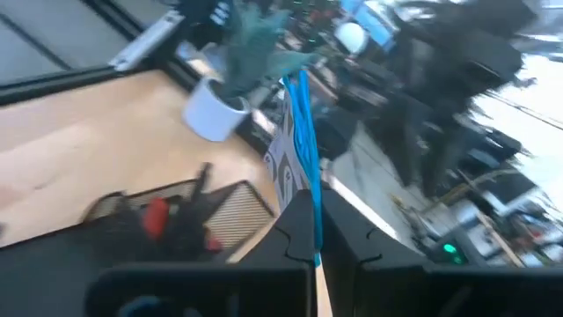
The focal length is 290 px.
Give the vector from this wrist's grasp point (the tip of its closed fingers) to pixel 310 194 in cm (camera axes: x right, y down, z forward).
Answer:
(0.0, -0.6, -1.0)

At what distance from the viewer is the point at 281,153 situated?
5.33 inches

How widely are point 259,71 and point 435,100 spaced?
0.253 meters

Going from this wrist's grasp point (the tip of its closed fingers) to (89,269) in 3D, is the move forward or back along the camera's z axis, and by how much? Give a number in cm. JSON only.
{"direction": "forward", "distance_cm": 13.3}

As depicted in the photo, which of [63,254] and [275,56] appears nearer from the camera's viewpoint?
[63,254]

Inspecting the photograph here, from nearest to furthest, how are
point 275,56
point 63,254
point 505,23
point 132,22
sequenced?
point 63,254, point 505,23, point 275,56, point 132,22

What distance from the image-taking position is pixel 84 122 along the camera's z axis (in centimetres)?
34.6

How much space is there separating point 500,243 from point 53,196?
380.9 centimetres

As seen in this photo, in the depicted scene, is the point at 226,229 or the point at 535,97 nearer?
the point at 226,229

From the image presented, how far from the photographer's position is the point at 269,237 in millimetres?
69

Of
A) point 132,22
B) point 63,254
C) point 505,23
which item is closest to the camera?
point 63,254

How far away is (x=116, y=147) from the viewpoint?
354 millimetres

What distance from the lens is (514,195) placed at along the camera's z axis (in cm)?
318.0

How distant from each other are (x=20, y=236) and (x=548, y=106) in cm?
417.3

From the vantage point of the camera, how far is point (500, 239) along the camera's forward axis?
118.97 inches

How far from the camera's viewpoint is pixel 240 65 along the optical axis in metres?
0.424

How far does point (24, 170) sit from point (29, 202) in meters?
0.036

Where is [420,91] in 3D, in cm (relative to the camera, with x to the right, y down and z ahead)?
(13.9, -6.6, 28.4)

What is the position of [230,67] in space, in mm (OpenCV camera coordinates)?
(-78, -139, 442)

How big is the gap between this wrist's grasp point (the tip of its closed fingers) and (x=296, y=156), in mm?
22

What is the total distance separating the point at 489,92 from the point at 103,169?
401 millimetres

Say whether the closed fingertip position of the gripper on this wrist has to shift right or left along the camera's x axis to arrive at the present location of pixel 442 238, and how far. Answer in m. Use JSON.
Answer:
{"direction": "right", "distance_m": 1.828}

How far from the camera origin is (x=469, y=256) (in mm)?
2796

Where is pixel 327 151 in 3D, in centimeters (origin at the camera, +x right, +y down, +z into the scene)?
(9.4, -1.2, 57.9)

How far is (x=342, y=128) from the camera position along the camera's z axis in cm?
56.5

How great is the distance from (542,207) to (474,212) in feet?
2.039

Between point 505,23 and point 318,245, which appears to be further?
point 505,23
